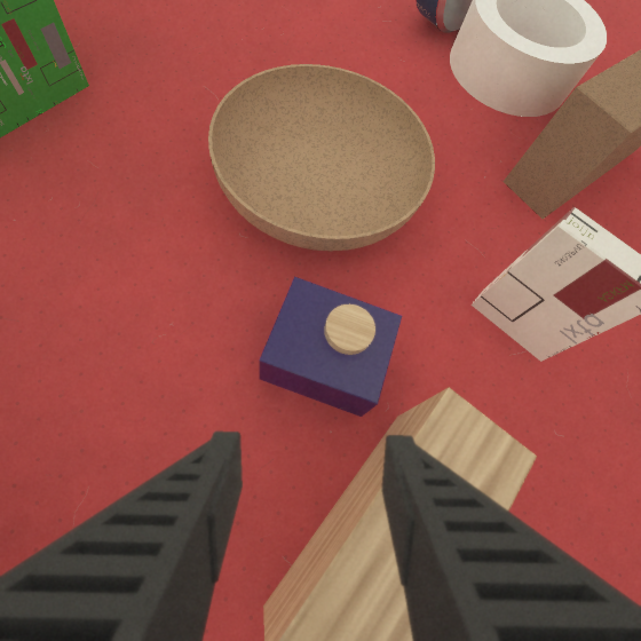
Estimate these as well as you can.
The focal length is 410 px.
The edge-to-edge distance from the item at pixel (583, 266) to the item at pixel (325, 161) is 6 cm.
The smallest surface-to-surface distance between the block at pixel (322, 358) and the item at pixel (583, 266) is 7 cm.
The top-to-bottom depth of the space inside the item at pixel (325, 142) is 3 cm.
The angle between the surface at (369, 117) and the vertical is 38 deg.
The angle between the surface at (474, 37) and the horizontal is 90 deg.
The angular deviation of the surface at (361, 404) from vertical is 1 deg.
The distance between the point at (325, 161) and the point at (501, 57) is 17 cm.
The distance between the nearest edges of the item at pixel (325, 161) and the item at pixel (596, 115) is 7 cm.
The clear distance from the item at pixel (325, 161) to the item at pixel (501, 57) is 10 cm.
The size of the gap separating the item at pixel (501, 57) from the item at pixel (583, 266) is 18 cm.
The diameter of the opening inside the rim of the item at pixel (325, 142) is 14 cm.
